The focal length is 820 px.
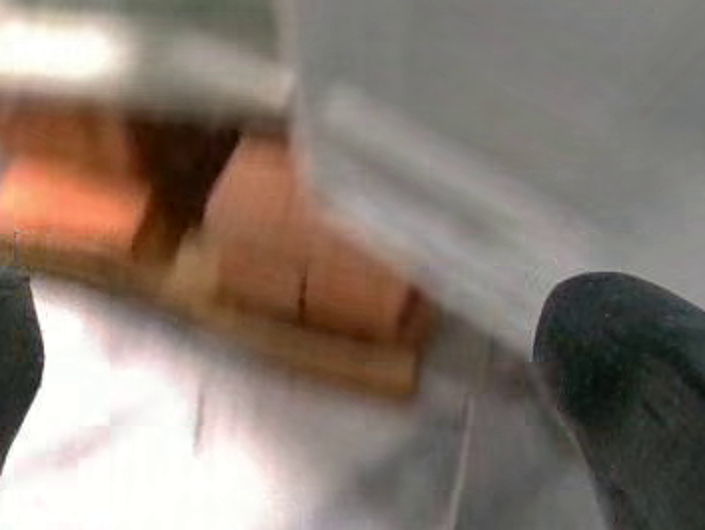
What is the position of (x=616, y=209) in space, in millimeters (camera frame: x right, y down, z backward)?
(139, -30, -455)

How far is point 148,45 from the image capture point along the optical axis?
2.648 feet

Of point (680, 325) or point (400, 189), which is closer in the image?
point (680, 325)

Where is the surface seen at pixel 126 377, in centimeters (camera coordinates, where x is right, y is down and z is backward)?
(-24.5, 12.2, -85.1)

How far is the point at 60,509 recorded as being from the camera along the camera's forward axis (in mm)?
773

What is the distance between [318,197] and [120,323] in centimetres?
37.7

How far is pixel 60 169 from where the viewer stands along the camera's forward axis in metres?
0.936

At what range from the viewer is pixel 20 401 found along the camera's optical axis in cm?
9.4

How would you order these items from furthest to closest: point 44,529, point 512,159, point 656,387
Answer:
1. point 44,529
2. point 512,159
3. point 656,387

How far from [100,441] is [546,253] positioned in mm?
521

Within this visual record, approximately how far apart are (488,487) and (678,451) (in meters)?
0.746

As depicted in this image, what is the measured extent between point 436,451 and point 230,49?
0.449m

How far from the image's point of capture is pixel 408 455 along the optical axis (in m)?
0.811

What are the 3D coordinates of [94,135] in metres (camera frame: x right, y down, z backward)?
(-0.286, -0.144, -0.868)

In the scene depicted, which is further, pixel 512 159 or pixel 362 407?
pixel 362 407

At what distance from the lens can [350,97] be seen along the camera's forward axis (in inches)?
20.20

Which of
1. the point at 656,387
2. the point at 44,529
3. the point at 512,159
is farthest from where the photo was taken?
the point at 44,529

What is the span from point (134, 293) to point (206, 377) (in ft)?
0.439

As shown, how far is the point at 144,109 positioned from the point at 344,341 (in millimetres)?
328

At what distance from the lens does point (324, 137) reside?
556mm

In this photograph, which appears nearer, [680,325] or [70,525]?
[680,325]

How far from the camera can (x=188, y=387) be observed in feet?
2.775

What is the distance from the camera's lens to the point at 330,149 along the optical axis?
562 mm
